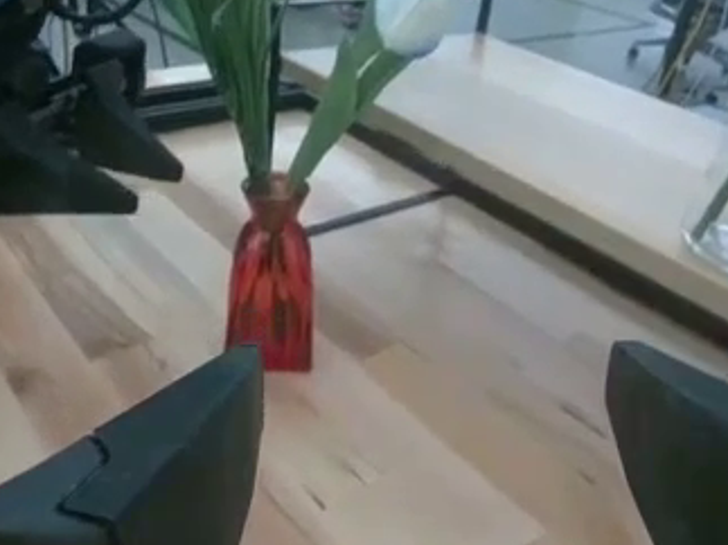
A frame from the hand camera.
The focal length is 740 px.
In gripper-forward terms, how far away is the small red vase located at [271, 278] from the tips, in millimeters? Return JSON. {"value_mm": 276}
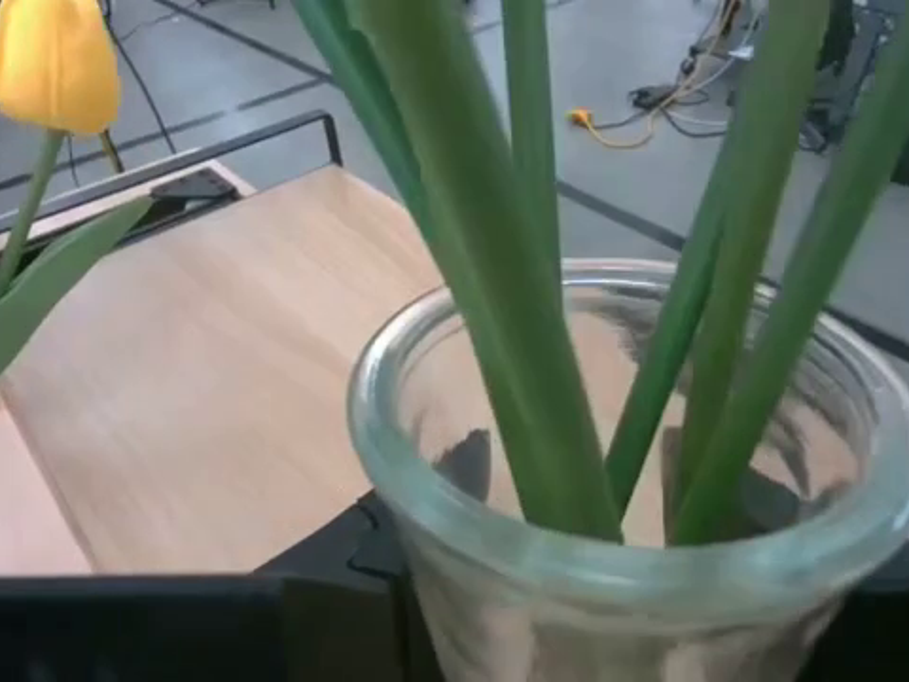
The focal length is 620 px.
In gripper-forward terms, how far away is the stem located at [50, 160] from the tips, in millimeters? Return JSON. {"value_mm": 114}
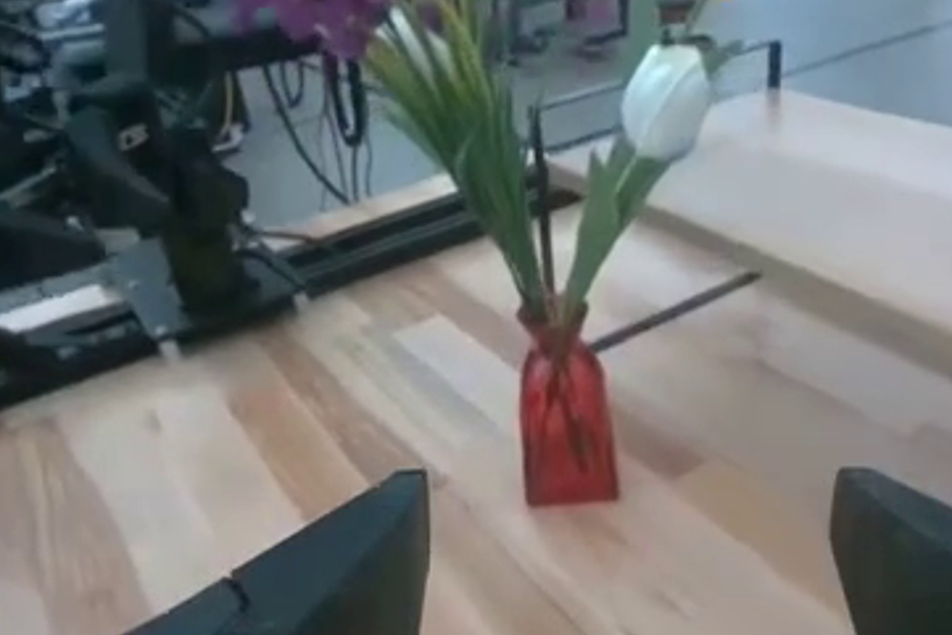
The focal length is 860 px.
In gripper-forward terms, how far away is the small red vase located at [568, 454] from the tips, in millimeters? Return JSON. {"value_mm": 314}
